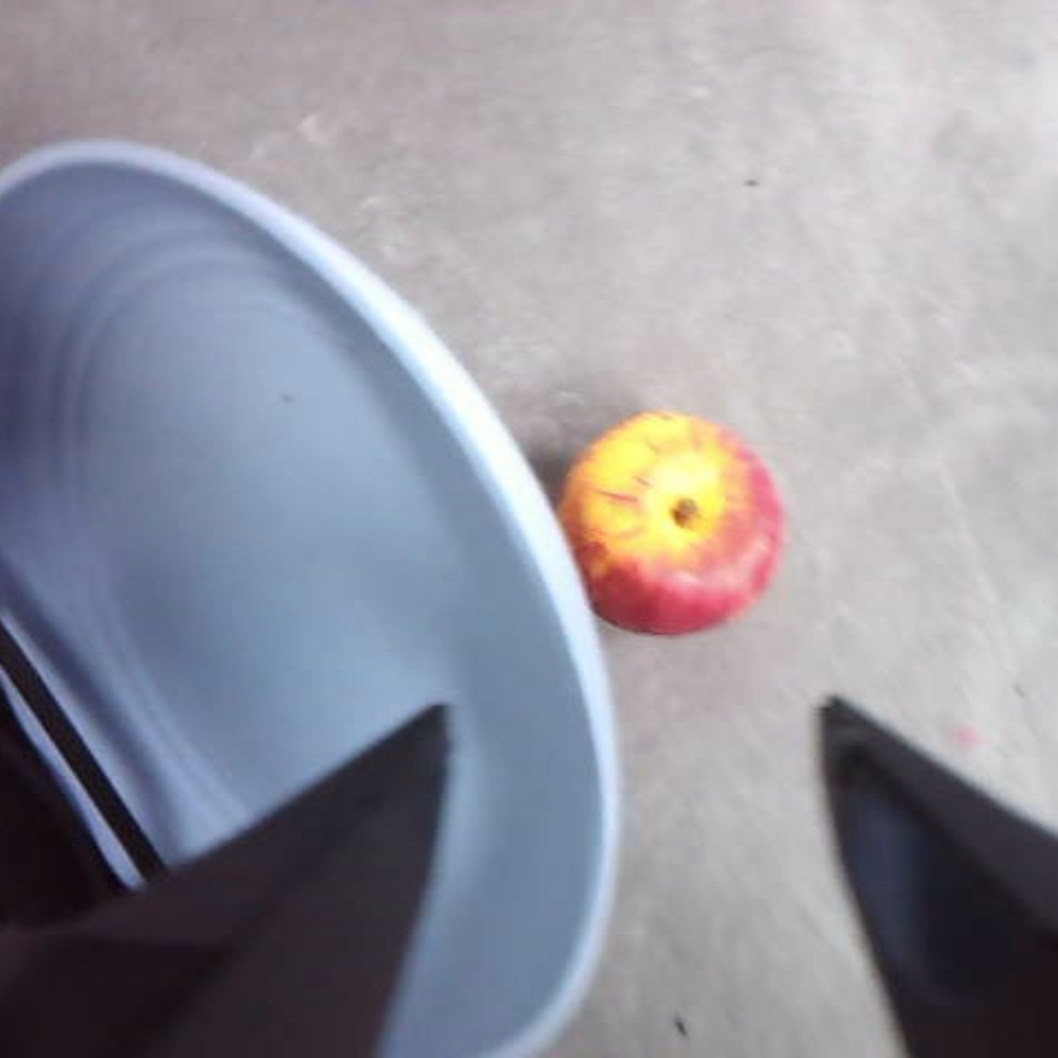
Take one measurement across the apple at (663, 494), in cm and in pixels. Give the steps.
Actual size ≈ 7.5 cm
Edge pixels: (634, 416), (713, 625)
Size in pixels = √((713 - 634)² + (625 - 416)²) = 223 px
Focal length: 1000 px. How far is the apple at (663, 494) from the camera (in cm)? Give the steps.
Distance = focal length · actual size / size in pixels = 1000 · 7.5 / 223 = 33.6 cm
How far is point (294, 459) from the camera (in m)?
0.219
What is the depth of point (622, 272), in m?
0.430
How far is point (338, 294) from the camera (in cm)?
17.0
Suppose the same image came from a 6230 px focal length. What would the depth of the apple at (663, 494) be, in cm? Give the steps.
Distance = focal length · actual size / size in pixels = 6230 · 7.5 / 223 = 209.5 cm
